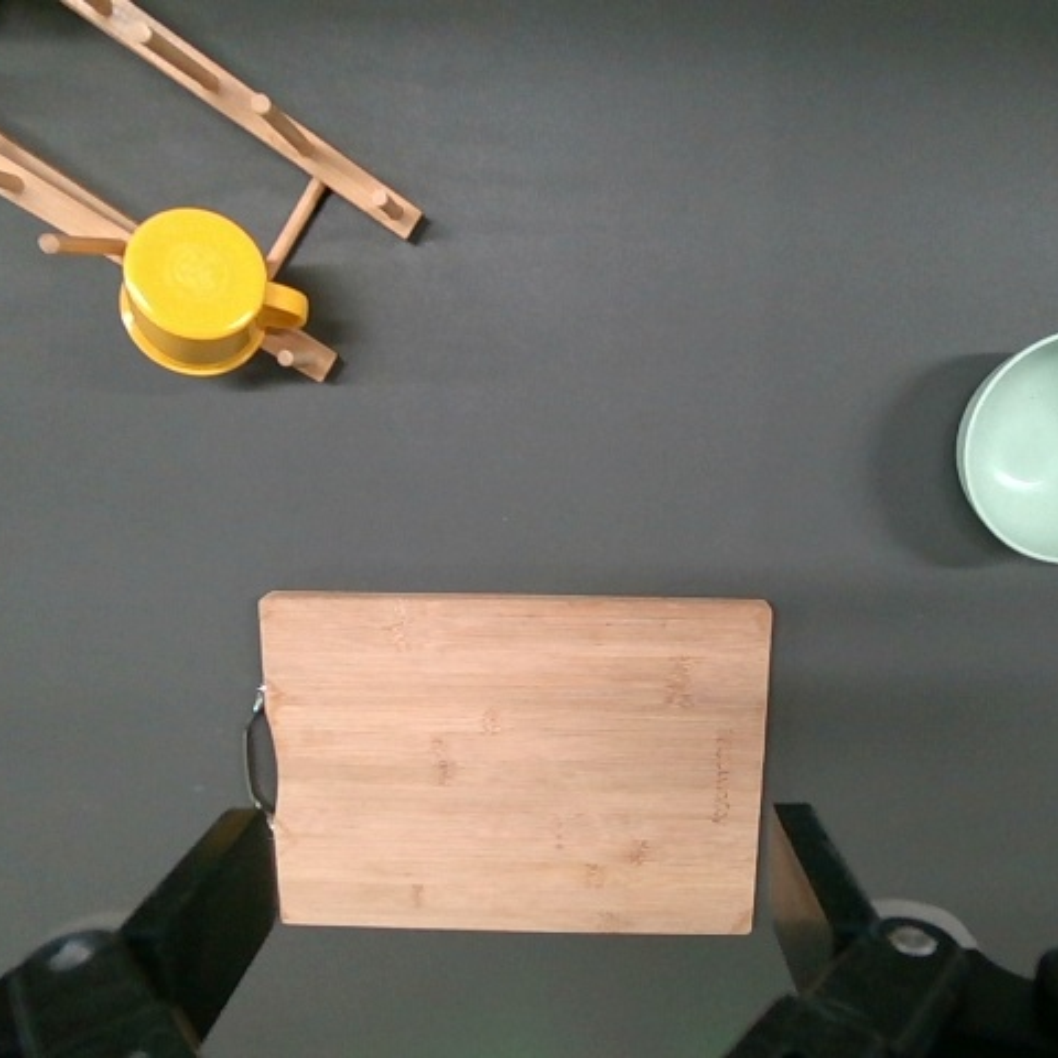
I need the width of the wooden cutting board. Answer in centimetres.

32.3

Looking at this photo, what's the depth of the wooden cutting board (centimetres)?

56.9

